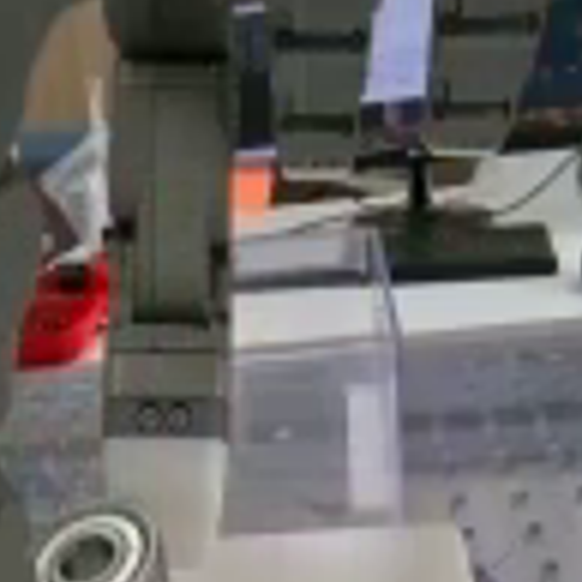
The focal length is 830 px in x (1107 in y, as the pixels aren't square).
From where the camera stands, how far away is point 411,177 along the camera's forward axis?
1174 millimetres

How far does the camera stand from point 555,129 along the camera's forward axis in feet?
3.556

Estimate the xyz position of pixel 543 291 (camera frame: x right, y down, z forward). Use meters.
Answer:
(0.255, 0.002, 0.847)

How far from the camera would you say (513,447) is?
36.6 cm

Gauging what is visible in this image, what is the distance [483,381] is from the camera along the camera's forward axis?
0.442 m

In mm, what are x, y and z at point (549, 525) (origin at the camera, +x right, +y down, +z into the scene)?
(96, 66, 302)

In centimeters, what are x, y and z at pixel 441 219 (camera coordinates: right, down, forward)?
(20.1, -7.0, 113.3)

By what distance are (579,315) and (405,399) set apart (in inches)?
15.82

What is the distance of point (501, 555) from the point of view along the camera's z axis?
0.933 ft

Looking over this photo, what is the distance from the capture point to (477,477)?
0.341 meters

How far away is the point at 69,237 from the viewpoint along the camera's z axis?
3.976ft

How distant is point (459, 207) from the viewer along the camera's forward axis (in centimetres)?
119.9

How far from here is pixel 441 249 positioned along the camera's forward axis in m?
0.983

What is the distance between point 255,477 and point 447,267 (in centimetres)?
61.0
